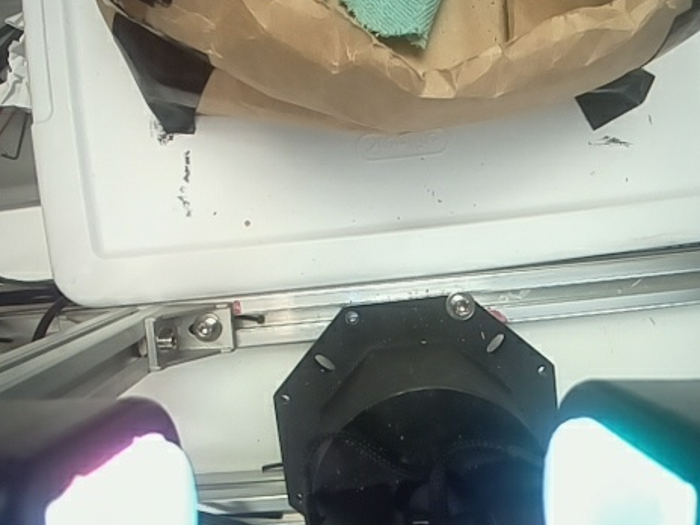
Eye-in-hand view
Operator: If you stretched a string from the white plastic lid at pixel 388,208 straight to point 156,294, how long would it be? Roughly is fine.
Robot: 14 centimetres.
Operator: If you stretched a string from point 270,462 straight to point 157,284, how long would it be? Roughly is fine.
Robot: 13 centimetres.
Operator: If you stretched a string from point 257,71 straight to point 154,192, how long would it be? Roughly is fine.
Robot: 14 centimetres.
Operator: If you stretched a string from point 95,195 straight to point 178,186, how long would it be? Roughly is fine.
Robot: 5 centimetres.
